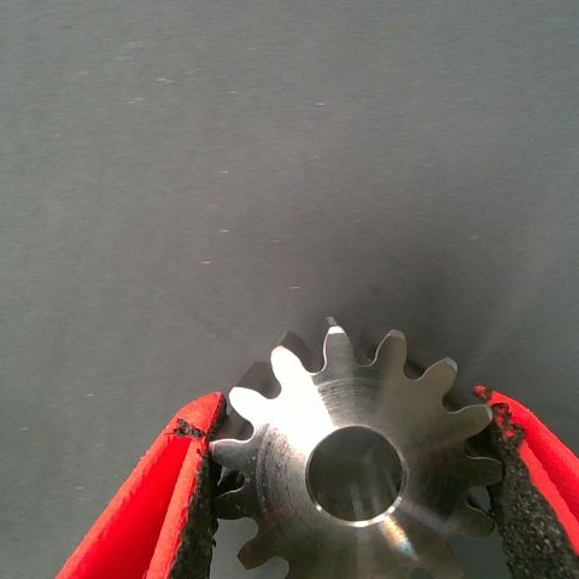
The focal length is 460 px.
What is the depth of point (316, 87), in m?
0.13
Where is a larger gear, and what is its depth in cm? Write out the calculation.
Location: (358, 471)
Edge pixels: (211, 450), (463, 450)
Size in pixels = 463 - 211 = 252 px
True size ≈ 4.2 cm
Depth = focal length * true size / size in pixels = 460 * 4.2 / 252 = 7.7 cm
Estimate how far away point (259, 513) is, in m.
0.08
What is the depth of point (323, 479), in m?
0.08
